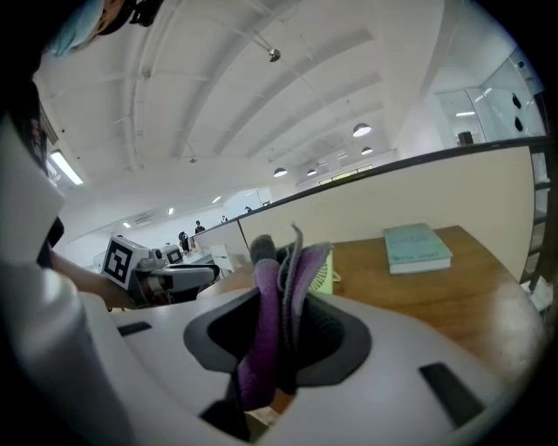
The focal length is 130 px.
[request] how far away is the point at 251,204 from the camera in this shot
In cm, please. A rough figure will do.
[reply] Seen from the camera, the point at 251,204 lies at a depth of 582 centimeters.
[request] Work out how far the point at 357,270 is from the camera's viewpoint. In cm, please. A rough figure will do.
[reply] The range from the camera to the point at 357,270 is 35 centimeters.
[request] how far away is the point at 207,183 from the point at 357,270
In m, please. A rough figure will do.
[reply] Taking depth into account, the point at 357,270 and the point at 207,183 are 4.84 meters apart.
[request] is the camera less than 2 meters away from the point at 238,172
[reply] No.
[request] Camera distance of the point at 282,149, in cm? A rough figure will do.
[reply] The camera sees the point at 282,149 at a depth of 495 centimeters.
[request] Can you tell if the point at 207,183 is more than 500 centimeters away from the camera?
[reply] No.
